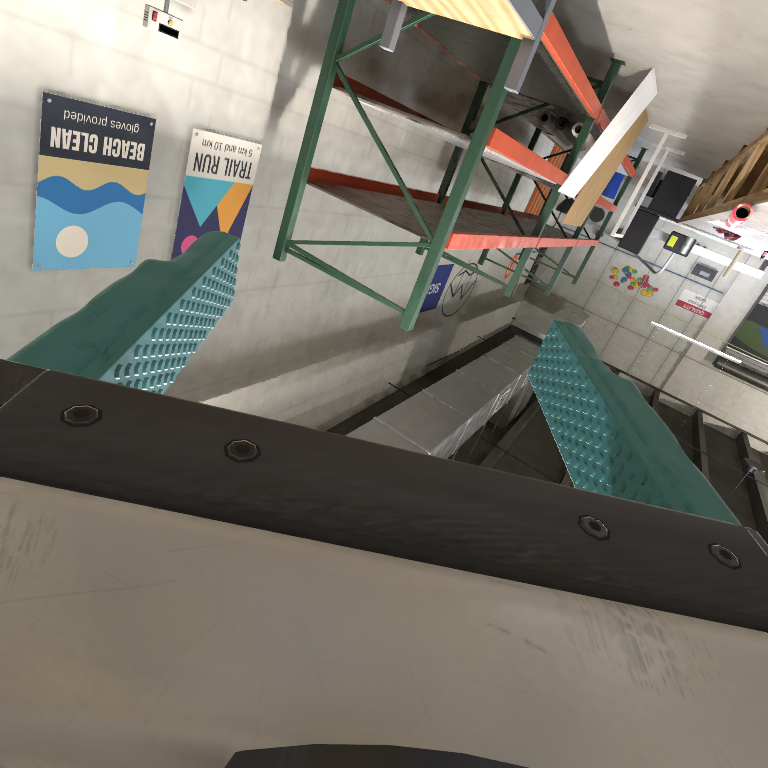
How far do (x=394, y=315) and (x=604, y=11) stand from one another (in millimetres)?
4994

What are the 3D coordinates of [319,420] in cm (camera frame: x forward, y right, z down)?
(786.2, -97.9, 55.4)

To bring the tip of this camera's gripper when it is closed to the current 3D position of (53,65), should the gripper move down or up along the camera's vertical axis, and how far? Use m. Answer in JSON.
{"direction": "up", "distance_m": 1.639}

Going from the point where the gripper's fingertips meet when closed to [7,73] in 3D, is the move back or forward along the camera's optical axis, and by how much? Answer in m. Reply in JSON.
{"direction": "forward", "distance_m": 2.377}

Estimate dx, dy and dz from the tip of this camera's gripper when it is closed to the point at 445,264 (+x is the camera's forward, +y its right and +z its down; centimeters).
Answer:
(890.2, 107.6, -207.1)

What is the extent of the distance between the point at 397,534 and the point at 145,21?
3571 millimetres

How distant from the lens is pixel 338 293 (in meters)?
6.419

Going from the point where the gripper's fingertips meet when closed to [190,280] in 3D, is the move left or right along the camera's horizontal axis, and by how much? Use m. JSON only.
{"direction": "left", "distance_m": 0.053}

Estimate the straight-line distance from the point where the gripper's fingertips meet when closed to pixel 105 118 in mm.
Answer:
3624

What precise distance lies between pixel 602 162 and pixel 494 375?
3.190 m

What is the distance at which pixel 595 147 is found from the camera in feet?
16.607

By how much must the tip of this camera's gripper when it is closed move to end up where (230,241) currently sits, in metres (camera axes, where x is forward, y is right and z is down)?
(-0.018, -0.052, -0.019)

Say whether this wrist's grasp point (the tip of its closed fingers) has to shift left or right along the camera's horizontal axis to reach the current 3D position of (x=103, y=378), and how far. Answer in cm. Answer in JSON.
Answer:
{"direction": "left", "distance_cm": 5.4}

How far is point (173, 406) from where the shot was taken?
2.86 inches

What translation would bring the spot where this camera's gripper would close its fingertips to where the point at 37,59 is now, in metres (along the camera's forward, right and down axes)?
(2.452, -1.767, -1.626)

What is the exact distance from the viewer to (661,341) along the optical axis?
48.931 ft

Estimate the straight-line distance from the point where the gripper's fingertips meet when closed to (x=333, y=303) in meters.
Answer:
6.362

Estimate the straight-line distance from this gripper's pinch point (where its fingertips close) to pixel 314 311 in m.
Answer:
6.082

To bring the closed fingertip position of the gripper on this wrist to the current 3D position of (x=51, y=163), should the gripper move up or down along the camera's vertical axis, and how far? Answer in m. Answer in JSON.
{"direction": "up", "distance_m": 1.213}

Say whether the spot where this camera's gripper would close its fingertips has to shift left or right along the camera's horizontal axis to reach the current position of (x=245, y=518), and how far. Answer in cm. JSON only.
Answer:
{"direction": "left", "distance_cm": 1.9}
